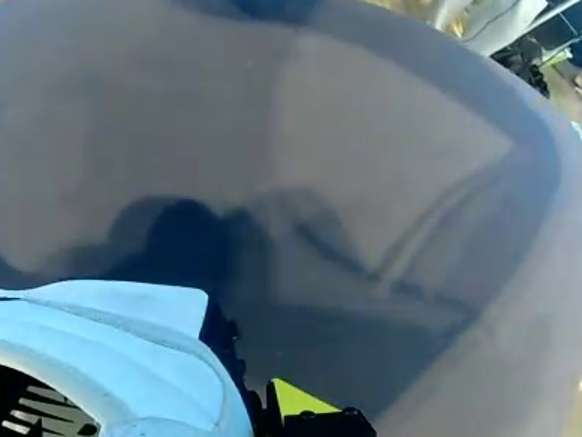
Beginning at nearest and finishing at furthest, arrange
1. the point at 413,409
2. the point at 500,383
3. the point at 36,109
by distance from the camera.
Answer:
the point at 36,109 < the point at 413,409 < the point at 500,383

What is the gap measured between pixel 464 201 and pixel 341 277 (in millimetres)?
141

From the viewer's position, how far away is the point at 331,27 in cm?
23.9

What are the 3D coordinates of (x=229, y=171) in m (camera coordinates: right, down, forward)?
(-0.038, -0.030, 0.197)

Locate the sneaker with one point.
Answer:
(68,343)

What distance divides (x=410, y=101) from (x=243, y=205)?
6.86 inches

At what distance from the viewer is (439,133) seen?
0.253 m

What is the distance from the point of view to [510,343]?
25.7 centimetres

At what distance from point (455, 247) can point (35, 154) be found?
0.328 m

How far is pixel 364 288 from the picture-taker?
0.212m

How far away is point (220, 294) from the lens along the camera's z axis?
0.604 feet

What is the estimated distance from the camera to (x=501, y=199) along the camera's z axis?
0.889 feet

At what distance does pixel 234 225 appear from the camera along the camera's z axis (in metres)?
0.192

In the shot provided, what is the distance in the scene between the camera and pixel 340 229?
0.696ft

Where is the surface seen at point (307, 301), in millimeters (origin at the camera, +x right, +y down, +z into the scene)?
(11, 53, 199)

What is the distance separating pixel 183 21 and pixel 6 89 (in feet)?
0.496

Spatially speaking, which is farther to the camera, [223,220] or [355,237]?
[355,237]

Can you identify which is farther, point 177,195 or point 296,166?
point 296,166
